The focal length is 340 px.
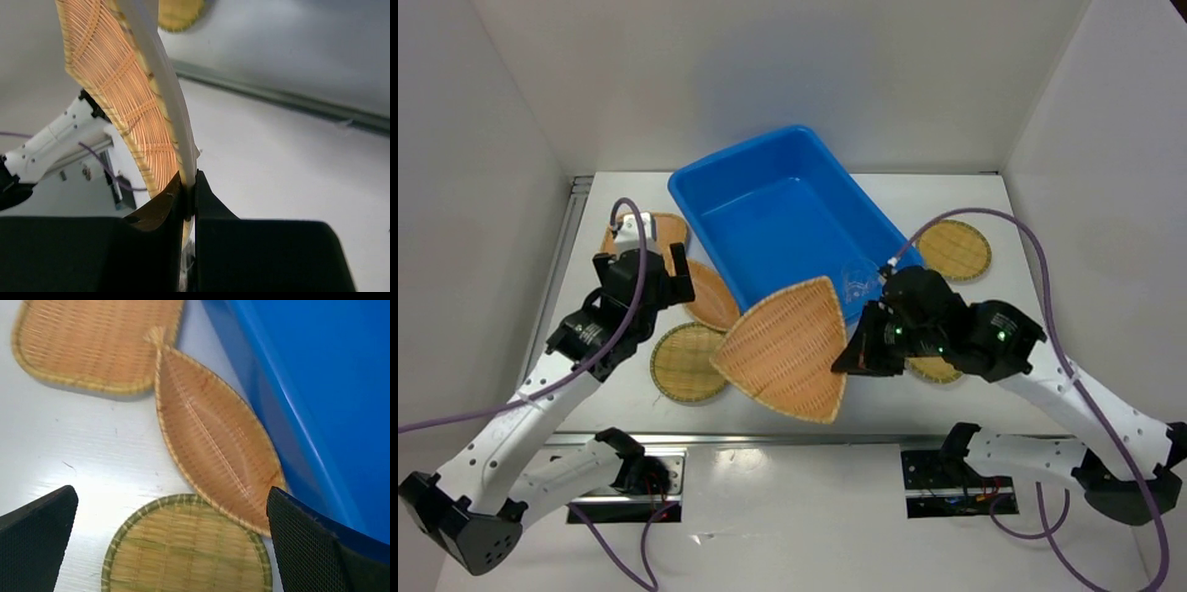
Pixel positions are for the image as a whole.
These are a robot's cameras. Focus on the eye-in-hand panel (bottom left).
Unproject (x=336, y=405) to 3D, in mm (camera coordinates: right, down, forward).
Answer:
(176, -50, 424)

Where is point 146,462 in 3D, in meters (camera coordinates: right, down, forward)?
(-0.057, 0.019, 0.389)

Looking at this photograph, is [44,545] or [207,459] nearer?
[44,545]

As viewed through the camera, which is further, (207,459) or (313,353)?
(313,353)

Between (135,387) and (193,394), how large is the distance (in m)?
0.07

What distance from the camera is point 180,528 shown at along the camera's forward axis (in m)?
0.36

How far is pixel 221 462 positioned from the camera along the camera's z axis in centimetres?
38.9

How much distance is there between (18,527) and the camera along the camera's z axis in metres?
0.10

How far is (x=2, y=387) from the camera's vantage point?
402 millimetres

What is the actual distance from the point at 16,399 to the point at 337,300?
441mm

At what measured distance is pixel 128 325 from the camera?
16.81 inches

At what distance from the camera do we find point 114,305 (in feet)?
1.42

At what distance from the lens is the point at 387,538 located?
38.2cm

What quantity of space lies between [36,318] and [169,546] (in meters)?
0.32

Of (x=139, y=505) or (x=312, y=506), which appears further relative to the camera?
(x=139, y=505)

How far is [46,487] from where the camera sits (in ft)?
1.23

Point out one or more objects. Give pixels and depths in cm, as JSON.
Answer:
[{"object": "leaf-shaped tray", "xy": [213, 448], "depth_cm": 39.3}, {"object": "desk", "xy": [22, 452], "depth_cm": 38.3}]

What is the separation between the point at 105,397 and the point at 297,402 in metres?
0.24
